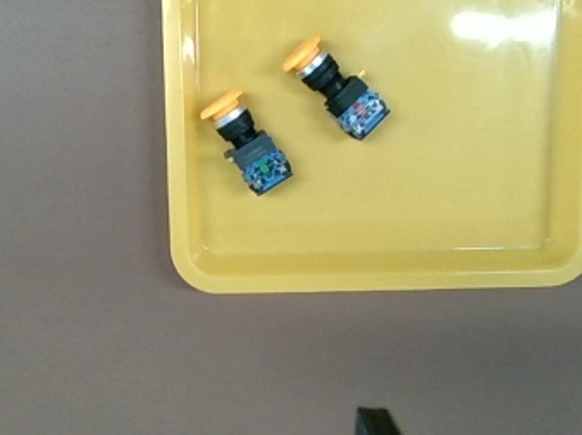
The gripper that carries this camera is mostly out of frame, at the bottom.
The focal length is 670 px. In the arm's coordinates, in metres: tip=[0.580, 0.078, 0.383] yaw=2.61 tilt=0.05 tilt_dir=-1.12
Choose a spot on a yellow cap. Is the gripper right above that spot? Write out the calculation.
Yellow cap: pixel (305, 52)
Going straight down, the gripper lands at: (209, 209)
Gap right in the image: about 0.075 m
Gap up in the image: about 0.123 m
Image right, in the arm's axes = (cos(yaw), sin(yaw)) = (cos(2.61), sin(2.61)) = (-0.862, 0.507)
Image up, in the arm's axes = (-sin(yaw), cos(yaw)) = (-0.507, -0.862)
Move = gap right * image right + gap up * image up = 0.075 * (-0.862, 0.507) + 0.123 * (-0.507, -0.862) = (-0.127, -0.068) m
Target = tip + move = (0.580, 0.078) + (-0.127, -0.068) = (0.453, 0.010) m
Length of the move = sqrt((-0.127)^2 + (-0.068)^2) = 0.144 m
Lined up (within 0.02 m)? 0.144 >= 0.02, so no
